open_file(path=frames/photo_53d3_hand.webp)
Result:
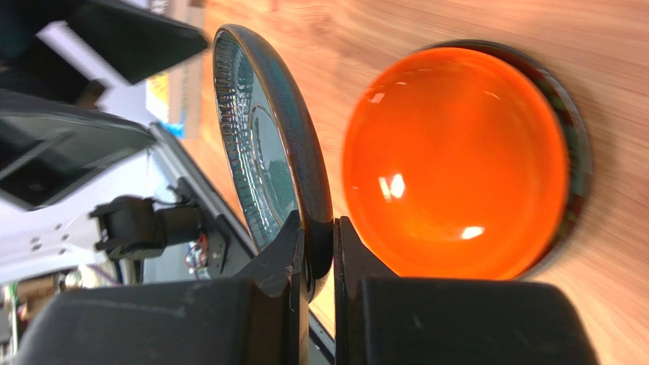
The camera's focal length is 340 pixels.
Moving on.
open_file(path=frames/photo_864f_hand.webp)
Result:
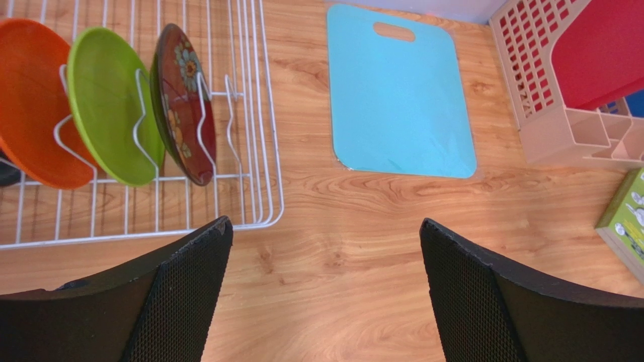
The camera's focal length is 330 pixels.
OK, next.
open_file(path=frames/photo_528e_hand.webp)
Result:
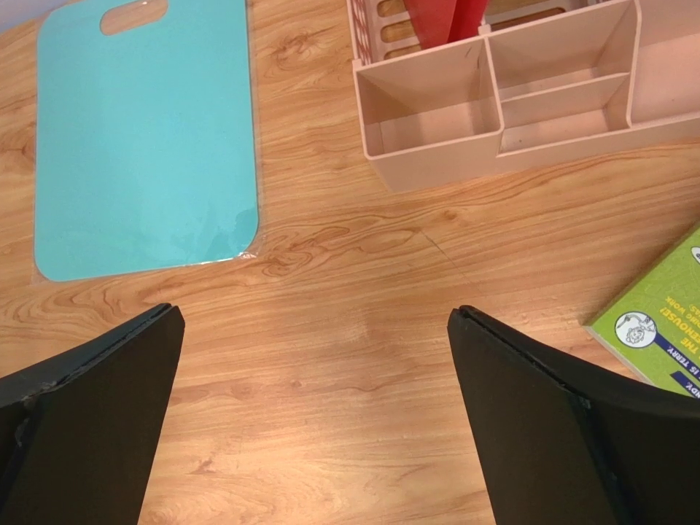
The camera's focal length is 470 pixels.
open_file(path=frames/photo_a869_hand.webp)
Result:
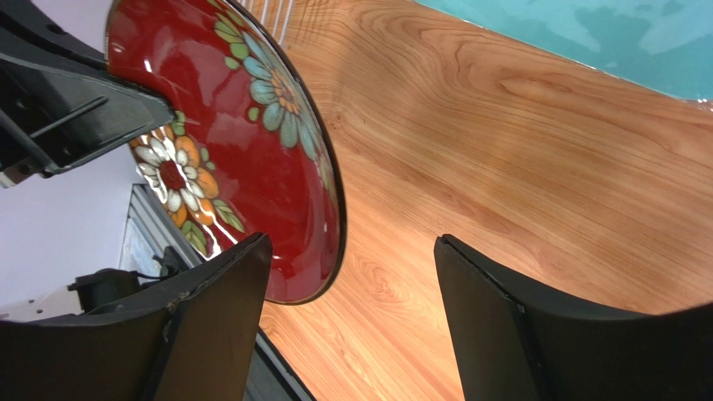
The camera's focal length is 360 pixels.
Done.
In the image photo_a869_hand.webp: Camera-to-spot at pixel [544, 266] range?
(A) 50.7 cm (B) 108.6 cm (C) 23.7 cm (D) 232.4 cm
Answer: C
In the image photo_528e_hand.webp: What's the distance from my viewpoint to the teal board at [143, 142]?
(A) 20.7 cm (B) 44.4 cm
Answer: B
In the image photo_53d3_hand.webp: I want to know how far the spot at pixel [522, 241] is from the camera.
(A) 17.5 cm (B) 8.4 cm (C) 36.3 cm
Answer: A
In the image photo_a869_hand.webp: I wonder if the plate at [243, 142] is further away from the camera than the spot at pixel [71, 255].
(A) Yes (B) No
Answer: B
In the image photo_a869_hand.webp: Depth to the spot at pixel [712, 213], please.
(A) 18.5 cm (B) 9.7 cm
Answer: A
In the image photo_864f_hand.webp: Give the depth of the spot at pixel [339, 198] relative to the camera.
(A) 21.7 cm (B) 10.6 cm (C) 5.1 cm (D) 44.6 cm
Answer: D
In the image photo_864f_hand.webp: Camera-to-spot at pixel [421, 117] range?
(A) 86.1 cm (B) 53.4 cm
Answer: B
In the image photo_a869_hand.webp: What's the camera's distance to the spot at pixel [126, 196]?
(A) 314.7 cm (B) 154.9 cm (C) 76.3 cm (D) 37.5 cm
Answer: C
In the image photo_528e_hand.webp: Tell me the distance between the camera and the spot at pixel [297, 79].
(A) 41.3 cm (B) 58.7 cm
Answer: A
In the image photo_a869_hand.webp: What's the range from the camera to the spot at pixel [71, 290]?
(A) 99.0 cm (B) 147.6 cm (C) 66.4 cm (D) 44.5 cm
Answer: D
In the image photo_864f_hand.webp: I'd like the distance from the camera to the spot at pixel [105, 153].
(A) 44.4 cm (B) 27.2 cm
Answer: B
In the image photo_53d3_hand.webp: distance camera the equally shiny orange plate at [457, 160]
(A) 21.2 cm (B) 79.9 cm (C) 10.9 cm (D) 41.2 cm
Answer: A
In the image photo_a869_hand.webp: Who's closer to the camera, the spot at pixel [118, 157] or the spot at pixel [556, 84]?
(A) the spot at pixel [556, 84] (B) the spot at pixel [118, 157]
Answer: A
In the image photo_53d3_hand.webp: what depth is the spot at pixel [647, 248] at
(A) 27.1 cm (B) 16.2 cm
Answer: B
